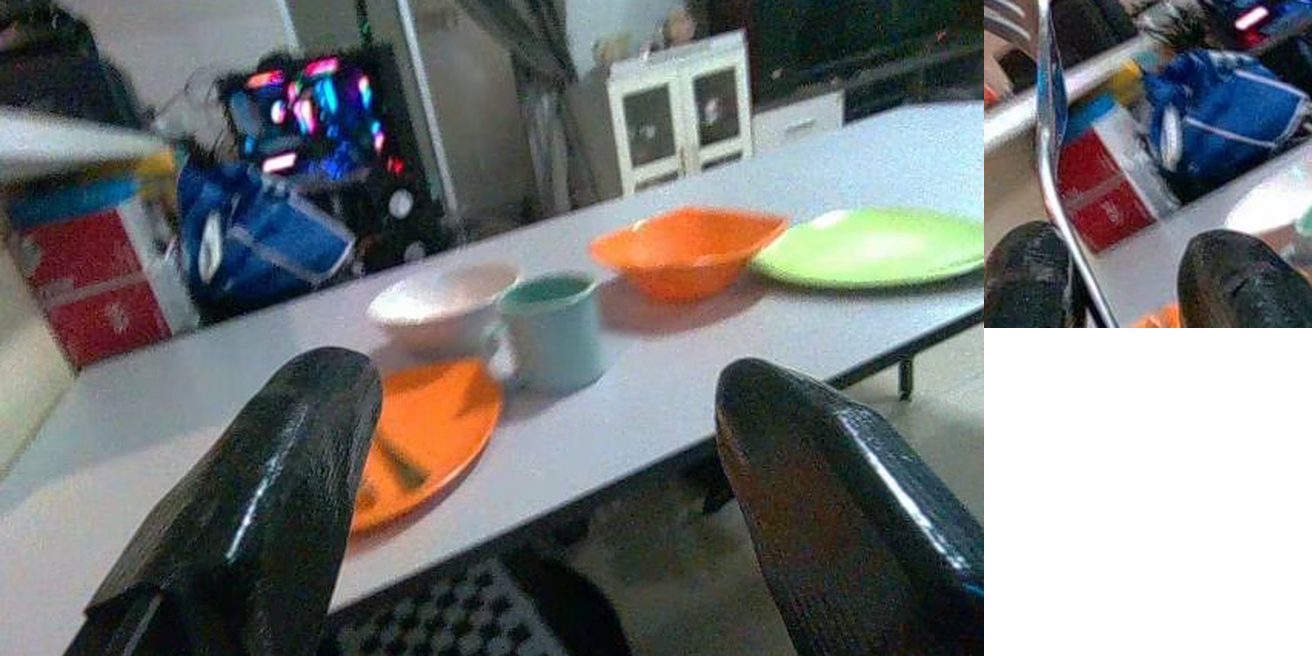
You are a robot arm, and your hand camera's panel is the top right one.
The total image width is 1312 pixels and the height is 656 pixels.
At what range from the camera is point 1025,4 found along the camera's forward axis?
0.13 m

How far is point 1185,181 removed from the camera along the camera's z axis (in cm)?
118.8

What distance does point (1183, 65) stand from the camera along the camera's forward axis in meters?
1.19

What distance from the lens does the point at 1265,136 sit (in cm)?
114.3

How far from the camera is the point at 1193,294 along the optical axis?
94 millimetres

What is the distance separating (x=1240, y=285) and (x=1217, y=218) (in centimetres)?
84.2

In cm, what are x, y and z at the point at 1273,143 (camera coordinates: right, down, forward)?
(21.0, -3.3, 114.3)

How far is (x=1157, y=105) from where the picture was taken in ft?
3.94

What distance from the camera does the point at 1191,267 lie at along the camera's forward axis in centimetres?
9.6

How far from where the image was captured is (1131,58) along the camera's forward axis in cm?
128.8

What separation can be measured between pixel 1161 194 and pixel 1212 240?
42.69 inches

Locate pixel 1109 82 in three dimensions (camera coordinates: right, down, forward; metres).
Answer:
(-0.076, -0.153, 1.277)

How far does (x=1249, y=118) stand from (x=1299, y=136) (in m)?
0.09

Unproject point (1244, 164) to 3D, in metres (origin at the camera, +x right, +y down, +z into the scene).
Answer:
(0.165, 0.002, 1.159)

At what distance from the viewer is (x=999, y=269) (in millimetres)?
81
